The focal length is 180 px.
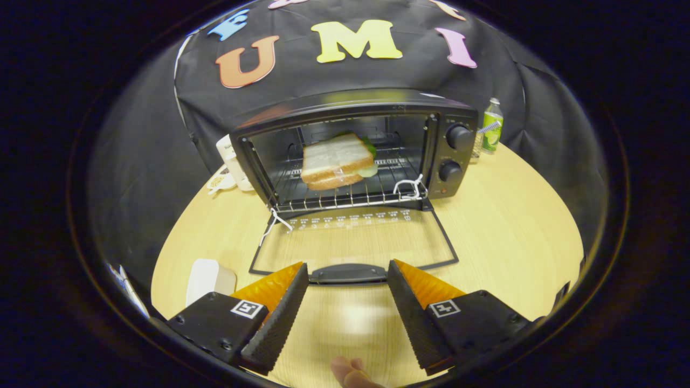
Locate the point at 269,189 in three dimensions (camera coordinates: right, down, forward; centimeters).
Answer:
(-11.4, -1.9, 23.4)

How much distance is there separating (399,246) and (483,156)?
1.269ft

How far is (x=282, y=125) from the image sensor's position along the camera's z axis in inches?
6.34

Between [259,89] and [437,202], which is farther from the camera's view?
[259,89]

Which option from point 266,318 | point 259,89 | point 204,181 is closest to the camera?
point 266,318

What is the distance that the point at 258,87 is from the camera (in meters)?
0.49

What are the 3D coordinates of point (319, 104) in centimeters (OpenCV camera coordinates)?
(-3.3, -12.6, 17.0)

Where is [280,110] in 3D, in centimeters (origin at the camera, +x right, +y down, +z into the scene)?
(-9.2, -13.9, 19.3)

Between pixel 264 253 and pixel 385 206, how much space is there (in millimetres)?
196

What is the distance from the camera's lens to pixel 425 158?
19.7 centimetres

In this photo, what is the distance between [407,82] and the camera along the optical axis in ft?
1.61

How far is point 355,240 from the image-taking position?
22.5 cm

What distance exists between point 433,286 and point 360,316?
0.09 metres

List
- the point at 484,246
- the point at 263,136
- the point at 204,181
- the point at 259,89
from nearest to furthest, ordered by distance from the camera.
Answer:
1. the point at 484,246
2. the point at 263,136
3. the point at 259,89
4. the point at 204,181

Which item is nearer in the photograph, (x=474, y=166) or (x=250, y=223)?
(x=250, y=223)

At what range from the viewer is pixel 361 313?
0.14 meters

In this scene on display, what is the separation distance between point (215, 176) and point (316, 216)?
0.44 metres

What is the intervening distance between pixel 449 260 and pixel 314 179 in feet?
0.65

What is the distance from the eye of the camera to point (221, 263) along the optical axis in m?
0.20

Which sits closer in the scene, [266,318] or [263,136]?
[266,318]

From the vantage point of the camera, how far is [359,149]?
9.03 inches

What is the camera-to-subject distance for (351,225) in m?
0.25

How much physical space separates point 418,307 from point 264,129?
222 mm
